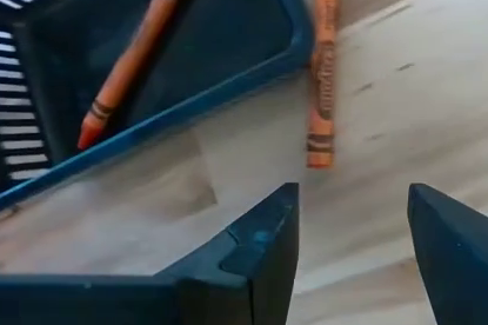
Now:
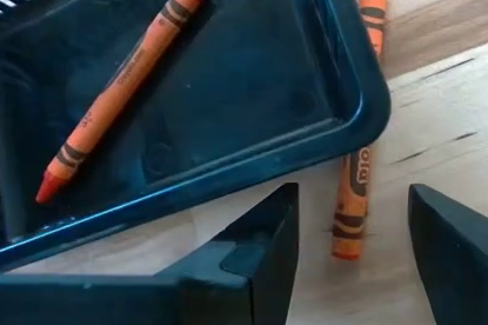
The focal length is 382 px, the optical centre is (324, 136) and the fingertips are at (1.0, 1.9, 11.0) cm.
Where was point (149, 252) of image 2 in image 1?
[170, 180]
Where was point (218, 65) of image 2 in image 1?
[210, 27]
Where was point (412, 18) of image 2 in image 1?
out of view
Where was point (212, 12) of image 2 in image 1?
out of view
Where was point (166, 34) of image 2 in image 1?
[166, 6]
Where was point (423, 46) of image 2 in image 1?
out of view
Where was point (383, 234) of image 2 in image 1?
[347, 147]
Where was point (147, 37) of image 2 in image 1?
[151, 10]
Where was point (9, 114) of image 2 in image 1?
[48, 83]
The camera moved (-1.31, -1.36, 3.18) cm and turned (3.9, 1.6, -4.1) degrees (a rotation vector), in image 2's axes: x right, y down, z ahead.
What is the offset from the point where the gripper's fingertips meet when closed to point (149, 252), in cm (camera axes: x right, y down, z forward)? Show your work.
In image 1: (170, 180)
Lens distortion: small
Corrected for the turn = (170, 180) rotated by (-3.9, -1.6, 4.1) degrees = (152, 195)
Parallax in y = 195 - 252 = -57 px
Pixels from centre = 195 - 136 = 59 px
Depth = (focal length * move down - pixels from centre * move ahead) / parallax = (382 * (-1.36) - 59 * 3.18) / (-57) = (-519.52 - 187.62) / (-57) = -707.14 / (-57) = 12.4 cm
Right of the camera = (x - centre x) * depth / focal length = (149 - 324) * 12.4 / 382 = -5.7 cm
Down from the camera = (y - centre y) * depth / focal length = (252 - 136) * 12.4 / 382 = 3.8 cm
Offset = (right, down, depth) - fingertips = (-5.7, 3.8, 12.4) - (1.0, 1.9, 11.0) = (-6.7, 1.9, 1.4) cm
Is that point where the fingertips would close? no
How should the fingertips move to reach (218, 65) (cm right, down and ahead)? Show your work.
In image 1: (210, 27)
Lens distortion: small
Corrected for the turn = (210, 27) rotated by (-3.9, -1.6, 4.1) degrees = (208, 46)
Parallax in y = 46 - 65 = -19 px
Pixels from centre = 46 - 136 = -90 px
Depth = (focal length * move down - pixels from centre * move ahead) / parallax = (382 * (-1.36) - (-90) * 3.18) / (-19) = (-519.52 - (-286.2)) / (-19) = -233.32 / (-19) = 12.3 cm
Right of the camera = (x - centre x) * depth / focal length = (218 - 324) * 12.3 / 382 = -3.4 cm
Down from the camera = (y - centre y) * depth / focal length = (65 - 136) * 12.3 / 382 = -2.3 cm
Offset = (right, down, depth) - fingertips = (-3.4, -2.3, 12.3) - (1.0, 1.9, 11.0) = (-4.4, -4.2, 1.3) cm
Is that point where the fingertips would close? no
